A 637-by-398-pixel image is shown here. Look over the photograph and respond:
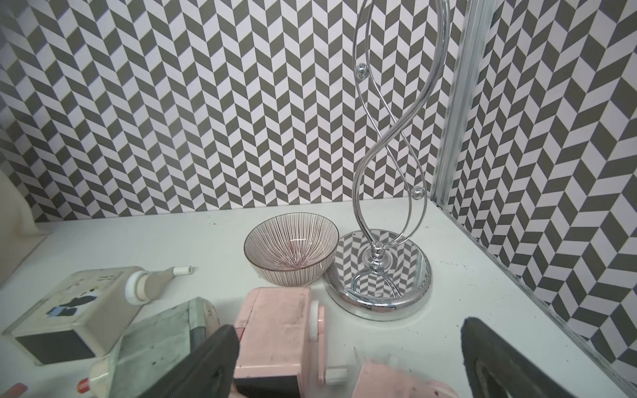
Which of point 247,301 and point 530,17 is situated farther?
point 530,17

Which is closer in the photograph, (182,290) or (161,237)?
(182,290)

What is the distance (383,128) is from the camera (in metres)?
0.525

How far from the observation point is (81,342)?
24.5 centimetres

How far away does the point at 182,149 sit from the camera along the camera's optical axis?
1.654 ft

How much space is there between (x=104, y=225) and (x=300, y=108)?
0.503 metres

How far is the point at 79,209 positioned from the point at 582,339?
0.959 metres

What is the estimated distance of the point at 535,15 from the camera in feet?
1.097

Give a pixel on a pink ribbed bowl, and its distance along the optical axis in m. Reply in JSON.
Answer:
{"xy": [291, 247], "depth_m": 0.373}

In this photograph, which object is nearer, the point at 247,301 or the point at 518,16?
the point at 247,301

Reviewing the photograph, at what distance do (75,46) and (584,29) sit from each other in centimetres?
79.7

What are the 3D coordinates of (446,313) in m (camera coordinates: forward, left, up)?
(0.298, -0.166, -0.140)

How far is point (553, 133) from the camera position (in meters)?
0.320

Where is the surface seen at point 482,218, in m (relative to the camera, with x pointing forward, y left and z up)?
(0.463, -0.333, -0.032)

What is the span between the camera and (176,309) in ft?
0.788

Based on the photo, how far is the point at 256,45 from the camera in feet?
1.433

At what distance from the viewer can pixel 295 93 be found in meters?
0.477

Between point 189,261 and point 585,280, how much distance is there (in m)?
0.600

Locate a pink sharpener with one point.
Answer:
(276, 330)

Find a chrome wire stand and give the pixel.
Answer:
[379,276]
